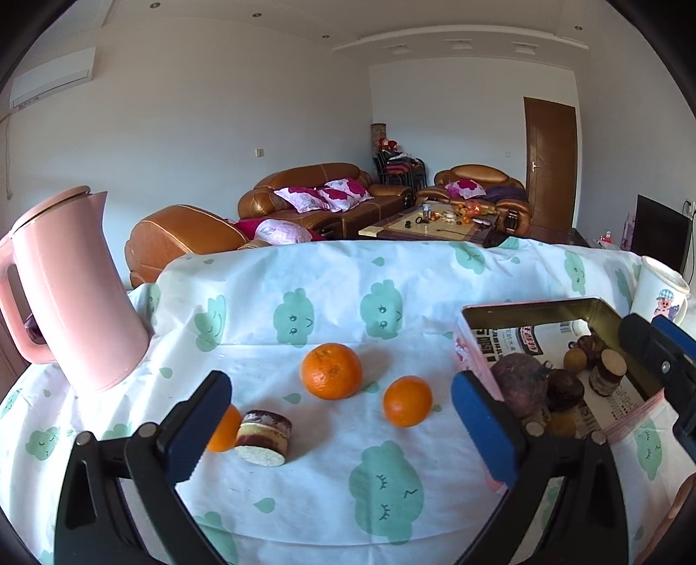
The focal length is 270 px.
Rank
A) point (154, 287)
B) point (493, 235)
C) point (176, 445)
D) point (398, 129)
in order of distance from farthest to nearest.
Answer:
point (398, 129) → point (493, 235) → point (154, 287) → point (176, 445)

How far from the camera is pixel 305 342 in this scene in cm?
26.1

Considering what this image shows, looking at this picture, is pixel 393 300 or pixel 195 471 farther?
pixel 393 300

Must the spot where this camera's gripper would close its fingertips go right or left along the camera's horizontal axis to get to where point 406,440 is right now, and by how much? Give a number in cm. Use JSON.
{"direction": "right", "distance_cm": 4.6}

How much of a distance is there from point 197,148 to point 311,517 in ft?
8.67

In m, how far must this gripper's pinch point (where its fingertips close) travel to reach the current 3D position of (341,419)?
0.07

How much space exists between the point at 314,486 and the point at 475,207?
7.276 feet

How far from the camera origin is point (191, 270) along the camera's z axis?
294 millimetres

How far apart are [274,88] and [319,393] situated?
3.35 m

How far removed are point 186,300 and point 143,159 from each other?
220.0cm

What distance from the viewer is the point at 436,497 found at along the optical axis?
118mm

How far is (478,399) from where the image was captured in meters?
0.08

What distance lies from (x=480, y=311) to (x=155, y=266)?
145.9cm

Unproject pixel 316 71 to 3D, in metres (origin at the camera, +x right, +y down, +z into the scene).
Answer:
(-0.327, -3.103, 2.671)

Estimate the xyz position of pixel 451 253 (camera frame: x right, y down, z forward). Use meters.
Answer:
(0.129, -0.051, 0.286)

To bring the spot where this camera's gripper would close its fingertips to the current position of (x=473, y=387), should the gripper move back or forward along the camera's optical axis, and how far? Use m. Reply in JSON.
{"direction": "back", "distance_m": 0.041}

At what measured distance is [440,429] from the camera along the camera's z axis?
16.3 cm

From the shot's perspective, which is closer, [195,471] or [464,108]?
[195,471]

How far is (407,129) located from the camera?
374.3 centimetres

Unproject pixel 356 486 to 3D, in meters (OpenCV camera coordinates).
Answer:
(0.010, 0.116, 0.134)

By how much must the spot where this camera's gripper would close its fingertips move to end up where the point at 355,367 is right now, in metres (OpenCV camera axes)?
(0.011, 0.017, 0.062)

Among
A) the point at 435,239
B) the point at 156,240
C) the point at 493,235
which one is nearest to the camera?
the point at 156,240

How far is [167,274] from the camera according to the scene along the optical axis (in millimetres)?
288

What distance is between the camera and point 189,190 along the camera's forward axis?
6.454ft

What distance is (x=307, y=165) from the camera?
3064mm

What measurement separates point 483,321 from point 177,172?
8.153ft

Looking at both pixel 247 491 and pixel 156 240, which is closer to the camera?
pixel 247 491
